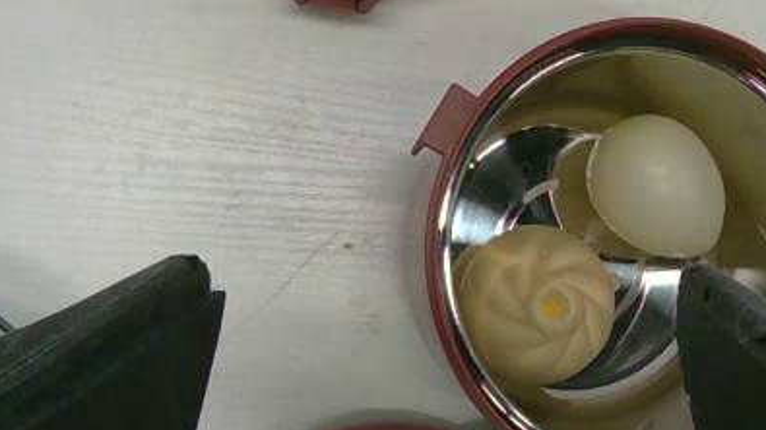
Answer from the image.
Q1. If the smooth pale ball at pixel (x=654, y=171) were shoved to the right across the picture, would it head toward the edge or the middle?
A1. the edge

Q2. If the smooth pale ball at pixel (x=654, y=171) were pushed sideways toward the image's nearest edge, would it go left or right?
A2. right

